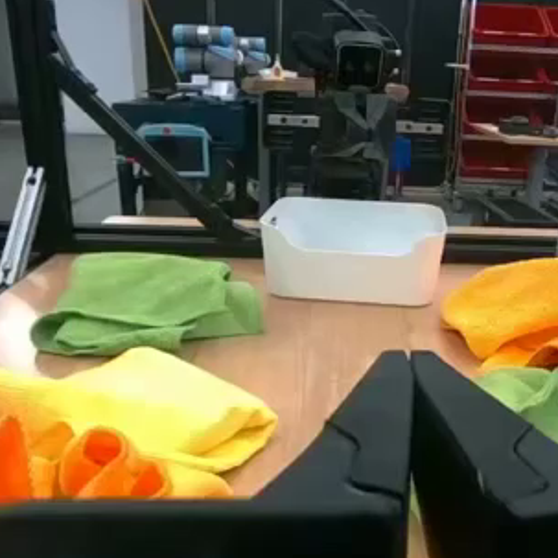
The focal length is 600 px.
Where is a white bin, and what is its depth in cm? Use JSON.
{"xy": [328, 231], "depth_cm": 70.8}
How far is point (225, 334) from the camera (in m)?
0.54
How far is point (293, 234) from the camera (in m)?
0.71
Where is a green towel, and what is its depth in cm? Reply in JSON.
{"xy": [153, 301], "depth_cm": 54.0}
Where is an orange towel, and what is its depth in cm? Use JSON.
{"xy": [17, 468], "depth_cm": 23.8}
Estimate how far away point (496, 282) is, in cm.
54.6
